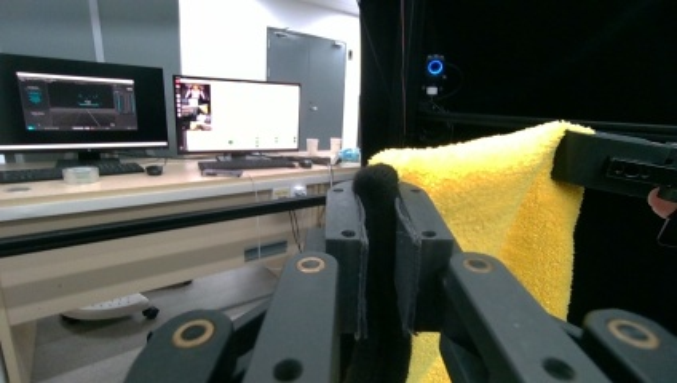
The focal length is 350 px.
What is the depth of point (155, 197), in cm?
122.2
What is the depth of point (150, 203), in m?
1.217
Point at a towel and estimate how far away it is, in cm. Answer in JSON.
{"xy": [508, 209], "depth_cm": 16.5}
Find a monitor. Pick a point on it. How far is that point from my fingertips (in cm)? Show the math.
Where the fingertips would meet: pixel (368, 214), depth ≈ 11.4 cm
Monitor: pixel (235, 115), depth ≈ 168.6 cm
Forward = object depth − fingertip depth = 168.6 − 11.4 = 157.2 cm
Right of the fingertips ≈ -51.4 cm
Down from the fingertips ≈ -37.8 cm
Distance = √(forward² + right² + down²) = √(157.2² + (-51.4)² + (-37.8)²) = 169.7 cm
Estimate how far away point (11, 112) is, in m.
1.259
